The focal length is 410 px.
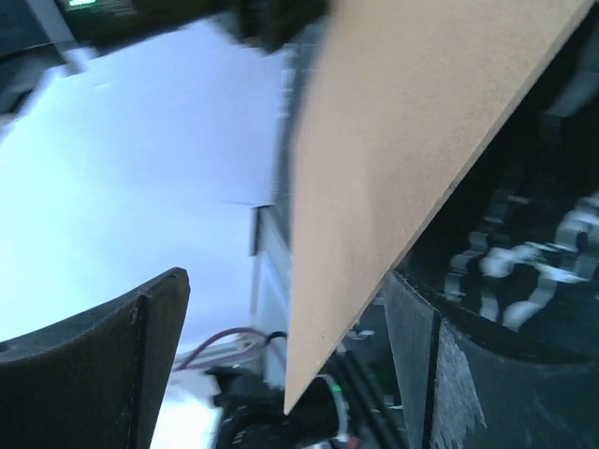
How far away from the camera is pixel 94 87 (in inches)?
18.17

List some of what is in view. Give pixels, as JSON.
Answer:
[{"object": "board", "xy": [413, 122]}]

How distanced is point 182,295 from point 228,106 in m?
0.433

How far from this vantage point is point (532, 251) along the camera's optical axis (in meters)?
0.202

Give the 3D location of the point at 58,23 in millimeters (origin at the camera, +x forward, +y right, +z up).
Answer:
(248, -147, 122)

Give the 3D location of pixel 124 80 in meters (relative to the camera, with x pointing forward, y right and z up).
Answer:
(0.469, -0.202, 0.166)

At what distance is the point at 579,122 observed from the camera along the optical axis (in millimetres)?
174

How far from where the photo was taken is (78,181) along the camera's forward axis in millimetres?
514

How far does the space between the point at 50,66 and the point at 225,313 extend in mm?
550

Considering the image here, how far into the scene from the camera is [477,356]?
7.0 cm

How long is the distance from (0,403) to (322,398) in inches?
14.81

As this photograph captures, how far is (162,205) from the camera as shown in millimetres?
576

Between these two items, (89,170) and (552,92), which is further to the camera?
(89,170)

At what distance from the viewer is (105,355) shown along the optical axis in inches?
3.37

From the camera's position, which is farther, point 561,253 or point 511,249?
point 511,249

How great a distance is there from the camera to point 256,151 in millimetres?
584

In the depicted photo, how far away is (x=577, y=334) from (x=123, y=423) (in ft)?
0.633

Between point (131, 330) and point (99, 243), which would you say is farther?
point (99, 243)
